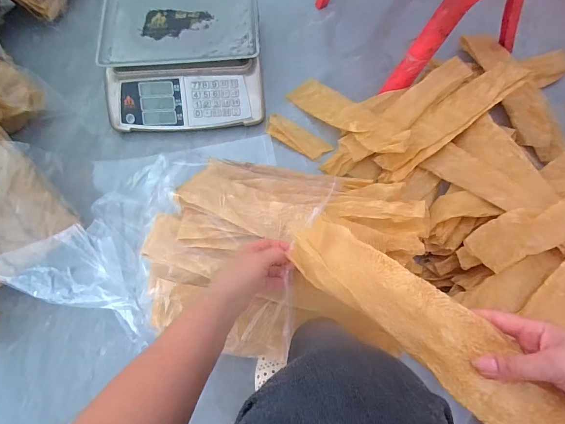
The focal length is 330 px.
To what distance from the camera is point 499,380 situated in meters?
0.294

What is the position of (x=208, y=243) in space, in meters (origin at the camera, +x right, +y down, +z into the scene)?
(-0.114, 0.049, 0.501)

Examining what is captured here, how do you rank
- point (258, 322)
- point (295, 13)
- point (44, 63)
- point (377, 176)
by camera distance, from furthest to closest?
point (295, 13), point (44, 63), point (377, 176), point (258, 322)

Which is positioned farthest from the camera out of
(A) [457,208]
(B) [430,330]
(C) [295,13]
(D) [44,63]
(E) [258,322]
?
(C) [295,13]

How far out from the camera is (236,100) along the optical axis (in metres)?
0.725

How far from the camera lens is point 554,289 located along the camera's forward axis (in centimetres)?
49.0

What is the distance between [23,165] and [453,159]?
0.817 metres

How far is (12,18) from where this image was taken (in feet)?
2.738

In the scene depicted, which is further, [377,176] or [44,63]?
[44,63]

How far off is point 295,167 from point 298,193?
180 millimetres

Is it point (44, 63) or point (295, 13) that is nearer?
point (44, 63)

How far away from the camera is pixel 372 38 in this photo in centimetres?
85.2

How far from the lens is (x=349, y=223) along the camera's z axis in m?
0.469

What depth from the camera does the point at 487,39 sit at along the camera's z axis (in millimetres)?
810

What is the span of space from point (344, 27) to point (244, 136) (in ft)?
1.372

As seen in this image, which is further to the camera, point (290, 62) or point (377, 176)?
point (290, 62)

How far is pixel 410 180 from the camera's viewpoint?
0.678 metres

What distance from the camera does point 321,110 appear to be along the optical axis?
74.5 cm

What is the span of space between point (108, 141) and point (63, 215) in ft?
0.753

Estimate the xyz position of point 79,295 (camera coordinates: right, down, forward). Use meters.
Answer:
(-0.331, 0.136, 0.535)

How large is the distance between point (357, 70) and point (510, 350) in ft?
2.289

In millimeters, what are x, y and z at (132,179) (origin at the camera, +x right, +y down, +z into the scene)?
(-321, -68, 708)

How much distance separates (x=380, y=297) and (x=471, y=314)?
9.0 cm
